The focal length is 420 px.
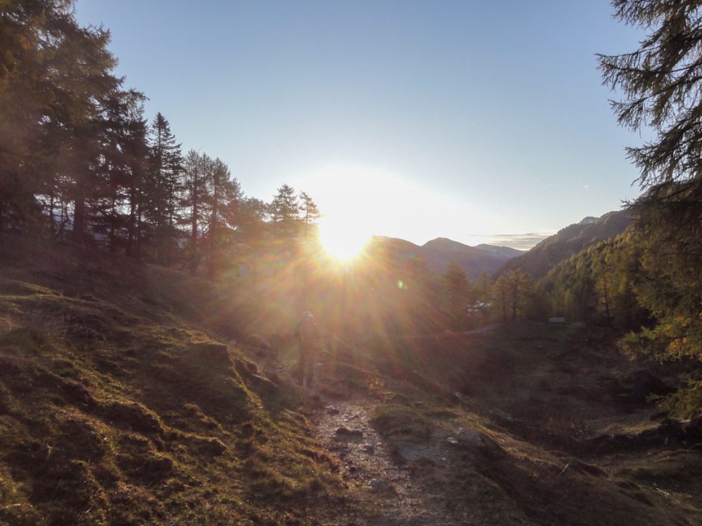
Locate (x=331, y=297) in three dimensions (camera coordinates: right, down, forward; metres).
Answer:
(-2.03, 3.71, 43.79)

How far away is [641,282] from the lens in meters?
9.91

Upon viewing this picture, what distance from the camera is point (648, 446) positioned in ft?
50.5

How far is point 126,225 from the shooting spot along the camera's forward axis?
25364 millimetres

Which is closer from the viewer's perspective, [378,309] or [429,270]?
[378,309]

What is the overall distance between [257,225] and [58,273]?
85.6ft

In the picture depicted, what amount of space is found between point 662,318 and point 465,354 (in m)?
26.4

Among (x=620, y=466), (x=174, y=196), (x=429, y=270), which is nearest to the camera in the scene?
(x=620, y=466)

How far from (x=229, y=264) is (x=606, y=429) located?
29.0 m

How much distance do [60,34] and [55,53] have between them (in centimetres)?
205

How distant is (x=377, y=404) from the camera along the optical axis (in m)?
13.5

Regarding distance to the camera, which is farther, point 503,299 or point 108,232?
point 503,299

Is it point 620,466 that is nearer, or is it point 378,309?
point 620,466

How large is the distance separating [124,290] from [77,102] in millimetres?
7636

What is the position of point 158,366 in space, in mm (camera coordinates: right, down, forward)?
(-4431, 2401, 9672)

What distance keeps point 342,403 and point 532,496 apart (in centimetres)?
677

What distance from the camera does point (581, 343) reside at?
3965cm

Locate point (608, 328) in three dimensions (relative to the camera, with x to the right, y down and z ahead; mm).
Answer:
(26277, 6753, 41526)

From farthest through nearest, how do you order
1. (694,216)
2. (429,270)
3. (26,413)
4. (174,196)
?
(429,270) > (174,196) > (694,216) > (26,413)

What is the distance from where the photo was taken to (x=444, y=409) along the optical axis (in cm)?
1406

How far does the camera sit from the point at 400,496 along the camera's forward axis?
728cm

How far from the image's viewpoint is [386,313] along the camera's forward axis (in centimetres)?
4839

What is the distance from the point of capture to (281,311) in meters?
29.6
